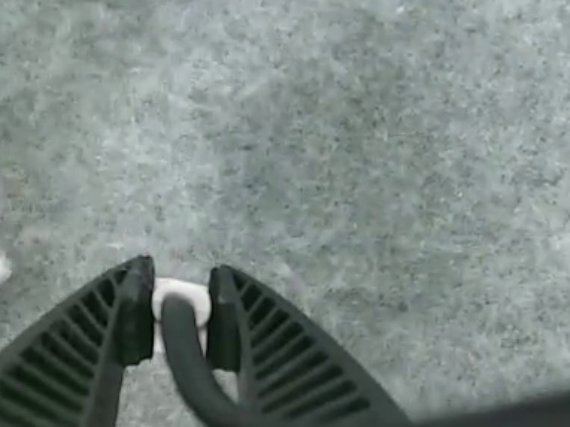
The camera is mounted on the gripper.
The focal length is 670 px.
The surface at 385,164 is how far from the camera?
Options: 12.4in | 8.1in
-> 8.1in
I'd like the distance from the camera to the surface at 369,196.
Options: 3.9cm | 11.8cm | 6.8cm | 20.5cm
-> 20.5cm
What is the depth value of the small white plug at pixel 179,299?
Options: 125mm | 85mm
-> 125mm
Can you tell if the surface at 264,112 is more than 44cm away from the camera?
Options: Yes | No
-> No
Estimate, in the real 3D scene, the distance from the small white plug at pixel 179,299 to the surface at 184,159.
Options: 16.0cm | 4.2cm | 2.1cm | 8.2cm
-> 8.2cm
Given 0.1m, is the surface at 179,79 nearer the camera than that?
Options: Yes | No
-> No
